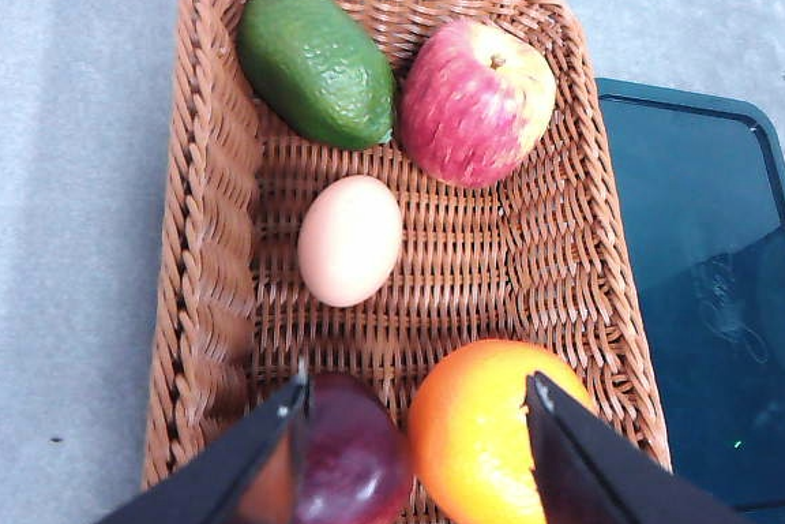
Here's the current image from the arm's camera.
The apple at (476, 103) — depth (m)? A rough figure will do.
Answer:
roughly 0.27 metres
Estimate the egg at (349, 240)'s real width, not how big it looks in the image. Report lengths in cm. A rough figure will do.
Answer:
roughly 5 centimetres
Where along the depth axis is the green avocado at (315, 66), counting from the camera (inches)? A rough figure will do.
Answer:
roughly 11 inches
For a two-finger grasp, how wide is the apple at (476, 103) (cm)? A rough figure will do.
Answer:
roughly 7 centimetres
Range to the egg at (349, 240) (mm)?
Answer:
roughly 256 millimetres
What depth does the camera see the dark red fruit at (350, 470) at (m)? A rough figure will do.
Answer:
roughly 0.21 metres
